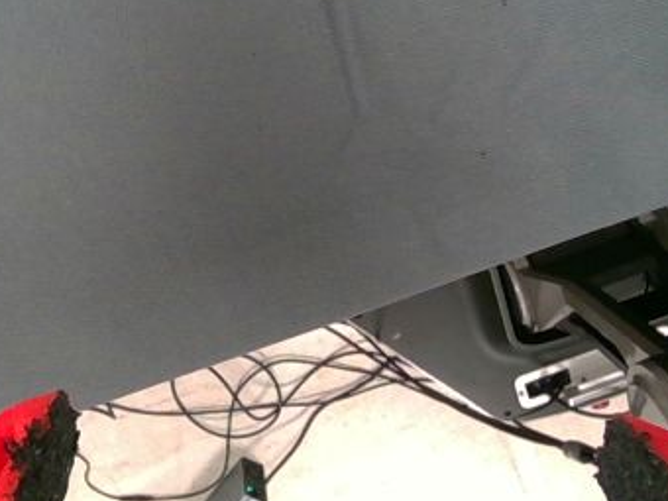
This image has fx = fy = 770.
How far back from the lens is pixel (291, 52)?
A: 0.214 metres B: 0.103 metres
A
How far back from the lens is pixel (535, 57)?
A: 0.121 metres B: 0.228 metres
B
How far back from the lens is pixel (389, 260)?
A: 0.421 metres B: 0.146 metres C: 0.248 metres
C
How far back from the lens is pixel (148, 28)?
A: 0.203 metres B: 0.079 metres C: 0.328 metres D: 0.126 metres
A
